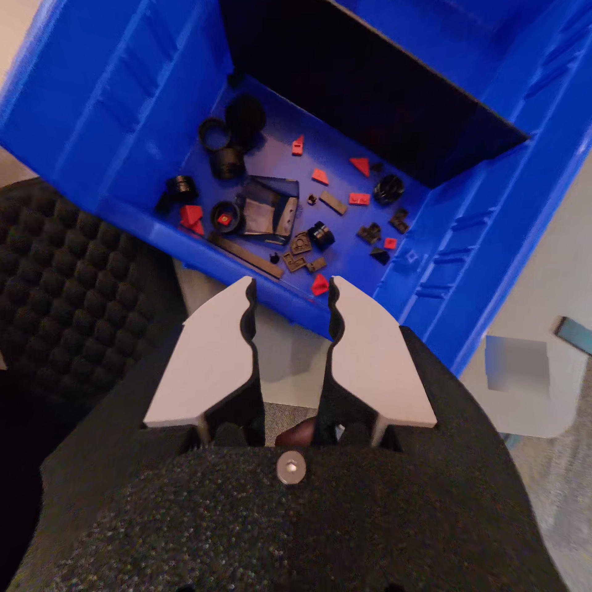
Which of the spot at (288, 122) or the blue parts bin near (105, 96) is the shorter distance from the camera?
It looks like the blue parts bin near (105, 96) is nearer.

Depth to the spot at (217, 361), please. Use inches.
The camera is 3.1 inches from the spot at (217, 361).

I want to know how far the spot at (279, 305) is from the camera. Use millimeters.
I'd estimate 153 millimeters.

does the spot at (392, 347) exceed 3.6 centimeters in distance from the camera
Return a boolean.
True

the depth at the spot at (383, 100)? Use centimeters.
Somewhere near 15.5 centimeters.

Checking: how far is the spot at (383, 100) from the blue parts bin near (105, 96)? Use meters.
About 0.153 meters.

